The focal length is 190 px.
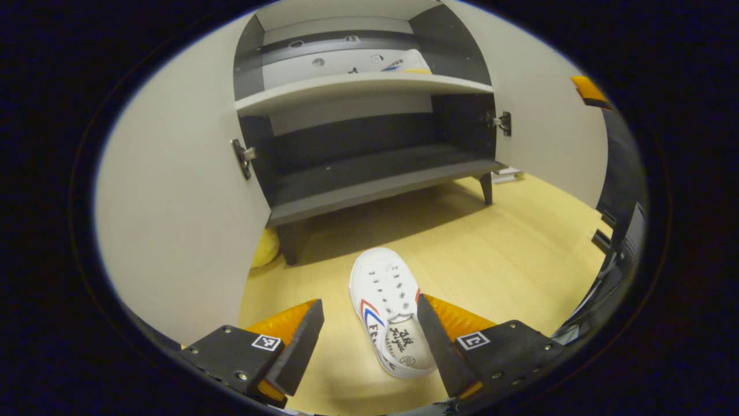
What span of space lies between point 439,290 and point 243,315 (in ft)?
1.050

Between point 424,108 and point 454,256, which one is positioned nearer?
point 454,256

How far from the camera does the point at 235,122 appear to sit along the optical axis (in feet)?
0.516

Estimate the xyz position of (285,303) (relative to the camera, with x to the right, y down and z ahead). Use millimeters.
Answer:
(-135, 168, 236)

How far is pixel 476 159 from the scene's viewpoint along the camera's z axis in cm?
32.7

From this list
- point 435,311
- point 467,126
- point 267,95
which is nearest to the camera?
point 435,311

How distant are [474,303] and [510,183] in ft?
1.537

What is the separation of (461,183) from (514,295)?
0.392 metres

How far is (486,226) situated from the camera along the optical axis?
12.78 inches

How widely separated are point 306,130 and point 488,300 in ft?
1.784

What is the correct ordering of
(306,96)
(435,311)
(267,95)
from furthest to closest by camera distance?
(306,96), (267,95), (435,311)

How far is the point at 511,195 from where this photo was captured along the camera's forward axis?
15.95 inches

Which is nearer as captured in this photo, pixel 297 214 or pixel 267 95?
pixel 267 95

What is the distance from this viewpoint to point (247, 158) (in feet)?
0.596

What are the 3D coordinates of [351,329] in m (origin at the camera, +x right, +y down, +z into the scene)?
(-0.024, 0.179, 0.196)

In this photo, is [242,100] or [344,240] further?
[344,240]

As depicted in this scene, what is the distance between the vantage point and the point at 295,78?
35.6 centimetres

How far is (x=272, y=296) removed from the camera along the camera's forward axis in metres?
0.247

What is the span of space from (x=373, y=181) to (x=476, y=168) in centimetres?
19.3

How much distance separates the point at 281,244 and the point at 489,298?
347 millimetres

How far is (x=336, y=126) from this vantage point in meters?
0.422

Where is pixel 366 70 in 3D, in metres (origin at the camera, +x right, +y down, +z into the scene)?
(-0.011, -0.456, 0.385)

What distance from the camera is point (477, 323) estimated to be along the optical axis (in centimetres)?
8.1
